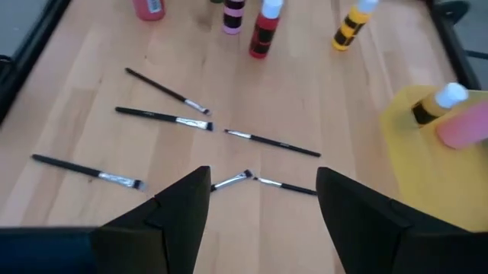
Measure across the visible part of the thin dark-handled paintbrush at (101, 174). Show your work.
Real size ≈ 13.6 cm
Opposite edges: (32, 157), (145, 186)
Size in pixels = √((145 − 32)² + (186 − 157)²) = 117 px
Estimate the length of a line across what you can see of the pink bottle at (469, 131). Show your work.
Real size ≈ 4.7 cm
Opposite edges: (460, 114), (475, 142)
Size in pixels = √((475 − 460)² + (142 − 114)²) = 32 px
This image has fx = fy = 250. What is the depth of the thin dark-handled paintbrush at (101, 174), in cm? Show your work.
Distance = focal length × real size ÷ size in pixels = 250 × 13.6 ÷ 117 = 29.1 cm
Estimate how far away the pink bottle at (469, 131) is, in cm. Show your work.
Distance = focal length × real size ÷ size in pixels = 250 × 4.7 ÷ 32 = 36.7 cm
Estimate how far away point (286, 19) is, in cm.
47.3
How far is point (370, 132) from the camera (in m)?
0.388
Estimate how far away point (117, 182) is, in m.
0.293
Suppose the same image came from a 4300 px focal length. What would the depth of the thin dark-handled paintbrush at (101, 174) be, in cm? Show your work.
Distance = focal length × real size ÷ size in pixels = 4300 × 13.6 ÷ 117 = 499.8 cm
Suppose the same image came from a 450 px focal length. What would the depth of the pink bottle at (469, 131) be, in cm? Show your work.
Distance = focal length × real size ÷ size in pixels = 450 × 4.7 ÷ 32 = 66.1 cm
